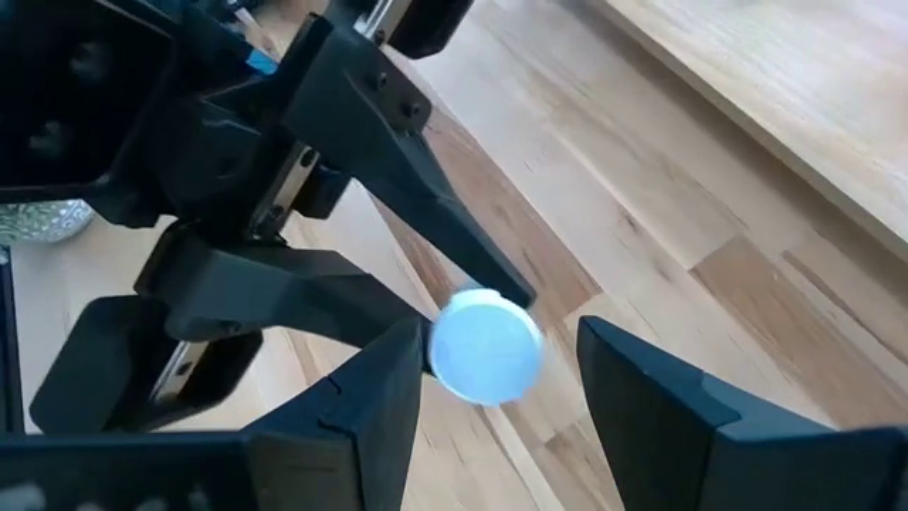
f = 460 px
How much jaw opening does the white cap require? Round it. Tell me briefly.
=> Close to 0.03 metres.
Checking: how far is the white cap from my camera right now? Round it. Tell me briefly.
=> Roughly 0.11 metres from the viewpoint.
